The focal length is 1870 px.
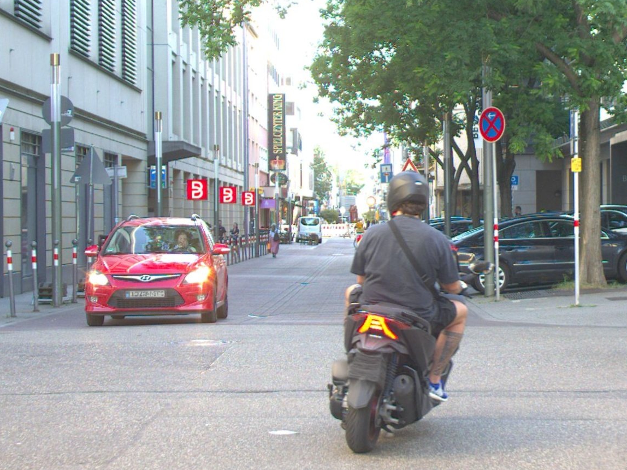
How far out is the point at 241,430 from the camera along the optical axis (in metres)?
12.4

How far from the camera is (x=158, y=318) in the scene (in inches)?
978

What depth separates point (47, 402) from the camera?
1455 centimetres

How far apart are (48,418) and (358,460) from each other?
3.13 metres

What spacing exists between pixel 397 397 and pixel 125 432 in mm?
2330

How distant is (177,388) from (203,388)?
27 centimetres

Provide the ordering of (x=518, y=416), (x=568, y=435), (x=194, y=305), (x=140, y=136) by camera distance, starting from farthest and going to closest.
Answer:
(x=140, y=136), (x=194, y=305), (x=518, y=416), (x=568, y=435)

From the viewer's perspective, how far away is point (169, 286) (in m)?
24.9

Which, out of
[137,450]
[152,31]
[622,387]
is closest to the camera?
[137,450]

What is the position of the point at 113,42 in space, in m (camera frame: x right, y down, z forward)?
(-5.50, -5.27, 51.78)

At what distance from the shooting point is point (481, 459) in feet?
36.8

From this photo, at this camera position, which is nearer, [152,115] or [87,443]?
[87,443]

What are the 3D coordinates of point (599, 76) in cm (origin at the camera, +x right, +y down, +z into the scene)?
(466, -257, 3036)

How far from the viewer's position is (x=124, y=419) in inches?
518

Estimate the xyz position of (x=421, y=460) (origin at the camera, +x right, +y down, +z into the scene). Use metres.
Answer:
(0.64, 1.33, 11.08)

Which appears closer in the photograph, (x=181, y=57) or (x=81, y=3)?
(x=81, y=3)

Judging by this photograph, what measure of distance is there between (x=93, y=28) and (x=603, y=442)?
3679 centimetres

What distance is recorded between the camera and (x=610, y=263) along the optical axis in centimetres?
3238

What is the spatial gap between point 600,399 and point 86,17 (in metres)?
33.6

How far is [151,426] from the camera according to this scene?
42.0ft

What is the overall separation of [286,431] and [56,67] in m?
30.1

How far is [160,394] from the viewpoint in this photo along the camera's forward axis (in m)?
15.0

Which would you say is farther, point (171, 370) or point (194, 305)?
point (194, 305)
